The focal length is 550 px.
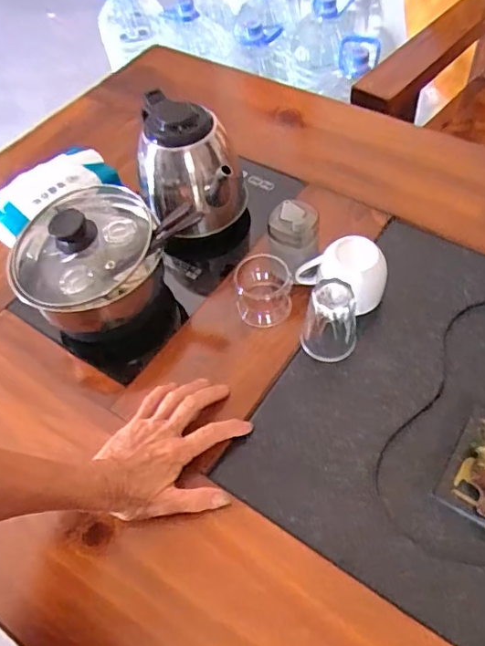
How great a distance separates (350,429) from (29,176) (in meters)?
0.502

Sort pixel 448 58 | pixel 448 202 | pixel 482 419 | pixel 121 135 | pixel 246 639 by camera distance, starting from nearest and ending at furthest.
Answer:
pixel 246 639 → pixel 482 419 → pixel 448 202 → pixel 121 135 → pixel 448 58

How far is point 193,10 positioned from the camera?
1.696 metres

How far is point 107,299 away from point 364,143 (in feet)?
1.618

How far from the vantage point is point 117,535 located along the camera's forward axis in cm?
50.6

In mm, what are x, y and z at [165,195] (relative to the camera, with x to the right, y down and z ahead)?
(-93, -157, 665)

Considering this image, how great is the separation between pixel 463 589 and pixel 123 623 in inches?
10.80

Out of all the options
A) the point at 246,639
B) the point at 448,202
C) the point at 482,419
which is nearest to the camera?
the point at 246,639

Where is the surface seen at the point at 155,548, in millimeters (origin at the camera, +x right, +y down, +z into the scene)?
(-74, 195, 491)

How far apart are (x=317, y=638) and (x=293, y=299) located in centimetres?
33.7

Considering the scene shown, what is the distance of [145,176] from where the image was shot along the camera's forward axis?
0.717 metres

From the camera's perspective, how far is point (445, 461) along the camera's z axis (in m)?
0.513

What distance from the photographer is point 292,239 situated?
1.940 feet

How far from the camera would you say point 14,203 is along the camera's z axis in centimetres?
68.7

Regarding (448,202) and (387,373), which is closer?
(387,373)

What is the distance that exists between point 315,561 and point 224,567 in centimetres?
7.7

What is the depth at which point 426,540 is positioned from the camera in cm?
47.2

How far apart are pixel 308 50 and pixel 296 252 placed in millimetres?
1496

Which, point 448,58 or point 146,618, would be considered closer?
point 146,618

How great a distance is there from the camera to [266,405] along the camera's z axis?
56.5cm

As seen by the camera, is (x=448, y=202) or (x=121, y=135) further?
(x=121, y=135)

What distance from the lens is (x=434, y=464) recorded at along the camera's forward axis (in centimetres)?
51.4

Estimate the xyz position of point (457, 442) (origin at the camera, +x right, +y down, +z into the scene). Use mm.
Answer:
(205, 113, 520)
